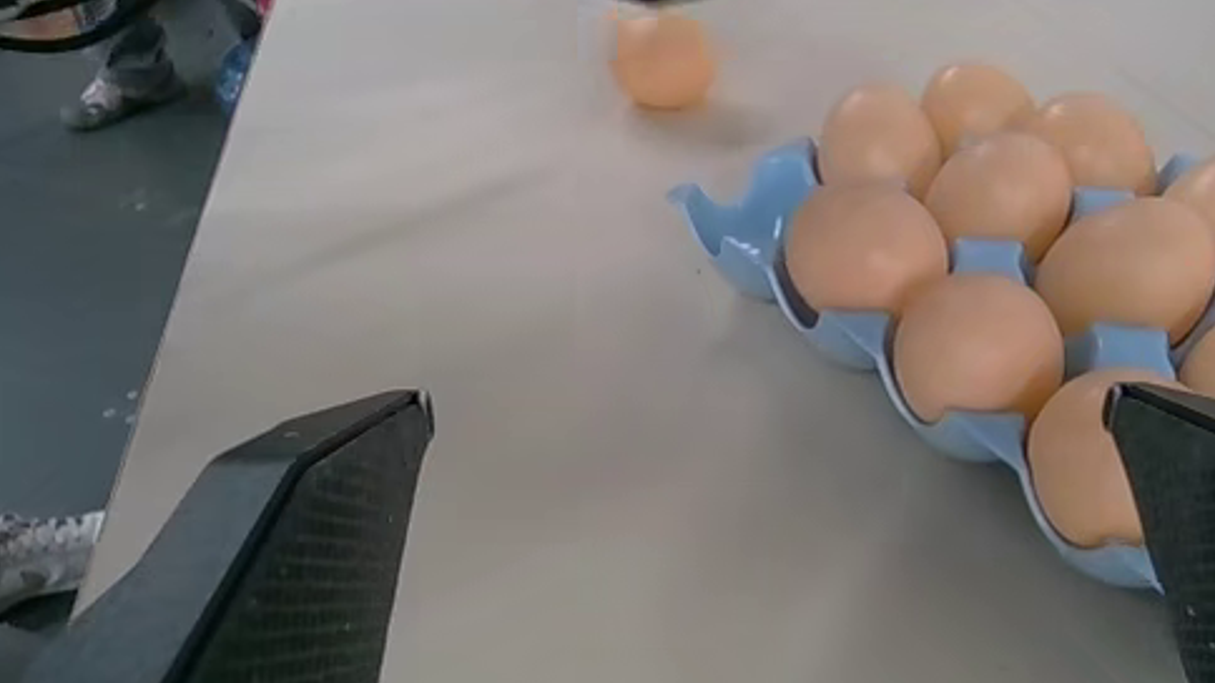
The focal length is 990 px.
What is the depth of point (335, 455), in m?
0.080
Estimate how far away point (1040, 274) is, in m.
0.284
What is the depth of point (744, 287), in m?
0.325
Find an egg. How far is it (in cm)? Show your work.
Position in the image: (975, 340)
Opposite edges: (891, 350), (1059, 341)
Span in pixels = √((1059 - 891)² + (350 - 341)²) = 168 px
Real span ≈ 4.1 cm
Depth = focal length × real span / span in pixels = 990 × 4.1 / 168 = 24.2 cm
